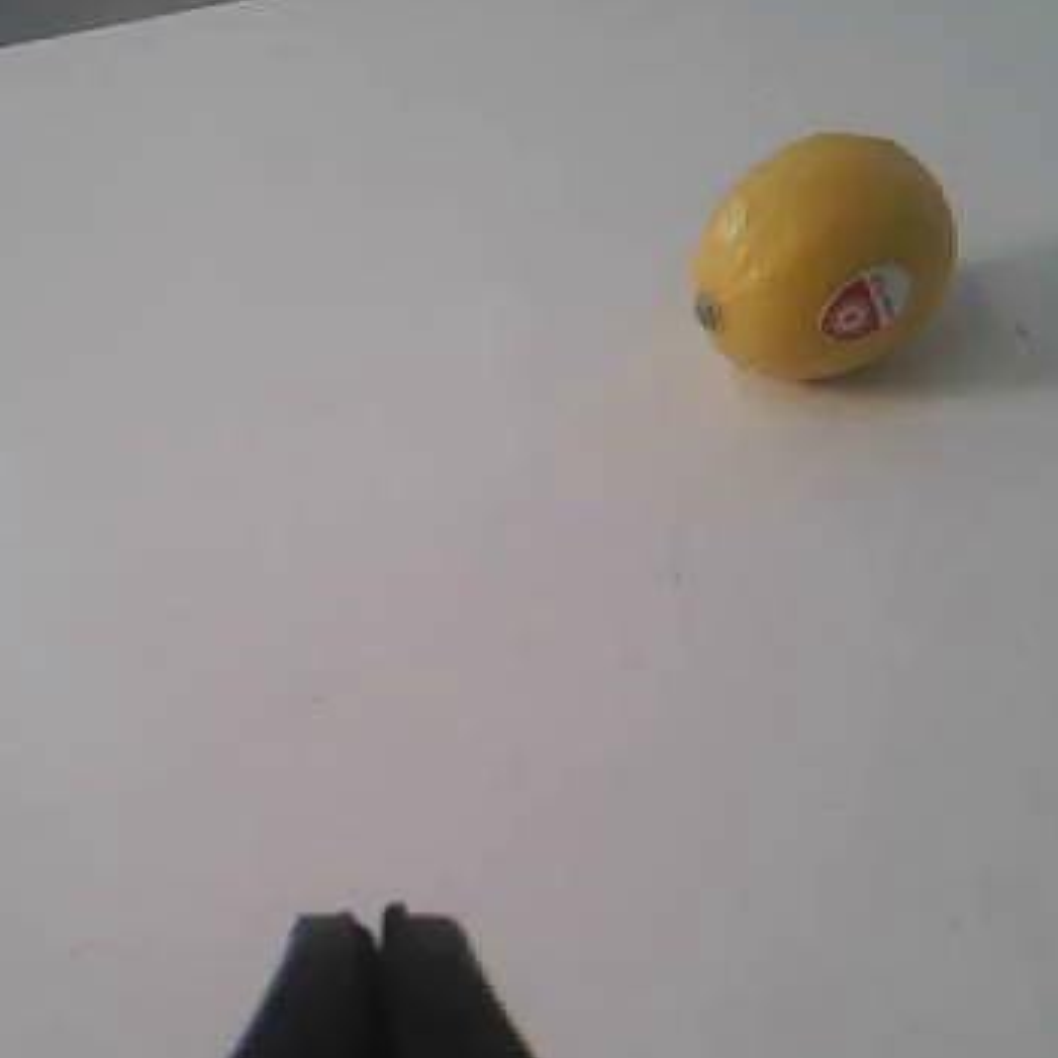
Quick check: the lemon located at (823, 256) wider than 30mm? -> yep
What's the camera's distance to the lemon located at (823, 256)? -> It's about 344mm away.
